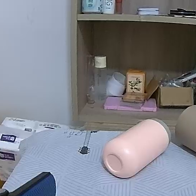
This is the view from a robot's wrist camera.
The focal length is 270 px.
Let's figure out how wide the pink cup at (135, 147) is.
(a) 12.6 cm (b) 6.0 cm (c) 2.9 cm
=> (b)
